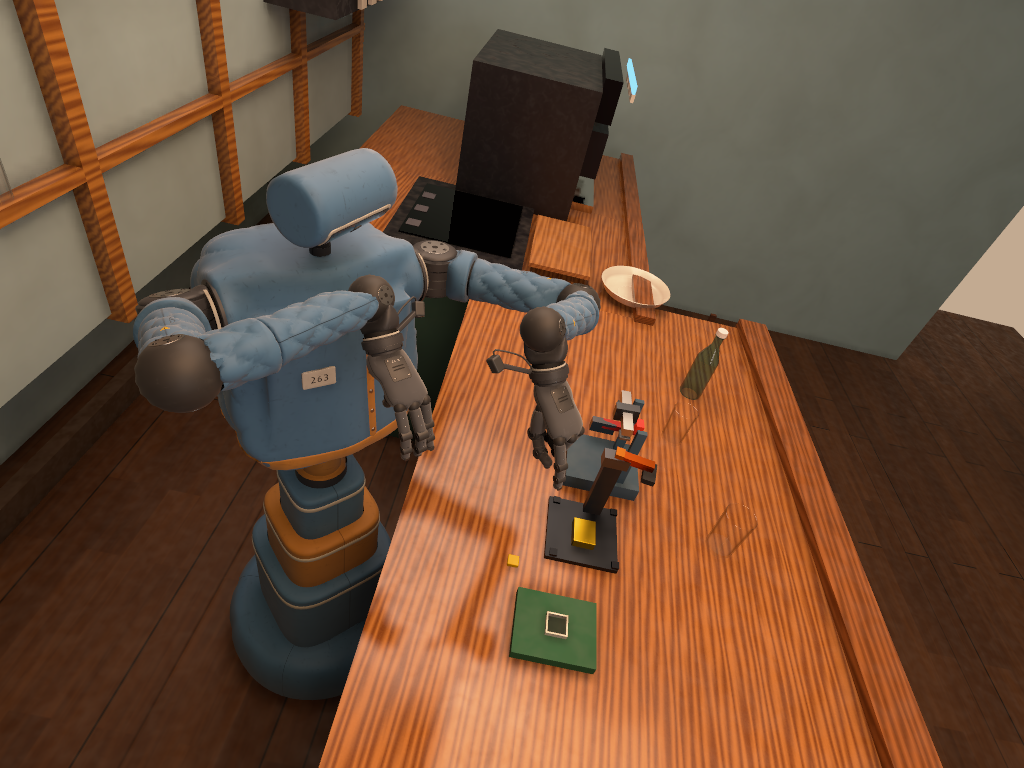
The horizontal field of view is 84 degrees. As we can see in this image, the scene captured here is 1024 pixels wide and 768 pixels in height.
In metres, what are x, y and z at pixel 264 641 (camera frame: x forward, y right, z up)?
(1.695, -0.733, -0.762)

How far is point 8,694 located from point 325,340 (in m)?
1.740

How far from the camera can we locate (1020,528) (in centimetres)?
303.4

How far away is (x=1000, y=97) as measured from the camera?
119.03 inches

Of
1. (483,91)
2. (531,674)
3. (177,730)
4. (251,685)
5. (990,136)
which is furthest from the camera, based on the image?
(990,136)

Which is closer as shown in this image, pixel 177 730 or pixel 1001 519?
pixel 177 730

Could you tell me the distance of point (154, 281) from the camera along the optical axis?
2838mm

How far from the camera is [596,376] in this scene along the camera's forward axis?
67.95 inches

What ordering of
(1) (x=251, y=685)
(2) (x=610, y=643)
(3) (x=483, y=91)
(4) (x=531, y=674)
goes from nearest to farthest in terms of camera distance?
(4) (x=531, y=674) → (2) (x=610, y=643) → (1) (x=251, y=685) → (3) (x=483, y=91)

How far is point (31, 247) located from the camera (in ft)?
3.922

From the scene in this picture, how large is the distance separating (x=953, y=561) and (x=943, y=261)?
193.9cm

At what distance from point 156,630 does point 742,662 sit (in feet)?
5.797

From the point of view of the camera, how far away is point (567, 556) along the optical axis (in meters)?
1.222

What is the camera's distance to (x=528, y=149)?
231.9cm

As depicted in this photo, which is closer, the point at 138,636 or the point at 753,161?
the point at 138,636

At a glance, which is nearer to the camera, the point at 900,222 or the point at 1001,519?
the point at 1001,519

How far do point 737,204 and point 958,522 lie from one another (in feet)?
6.974

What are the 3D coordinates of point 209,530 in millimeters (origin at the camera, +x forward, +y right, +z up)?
(2130, -1126, -545)

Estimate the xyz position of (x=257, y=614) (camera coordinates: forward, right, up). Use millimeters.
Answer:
(1747, -777, -704)

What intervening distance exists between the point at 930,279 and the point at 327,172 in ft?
13.534

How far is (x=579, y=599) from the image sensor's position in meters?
1.166

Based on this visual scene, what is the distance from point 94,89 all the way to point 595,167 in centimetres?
185.1

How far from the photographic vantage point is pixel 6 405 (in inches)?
83.63
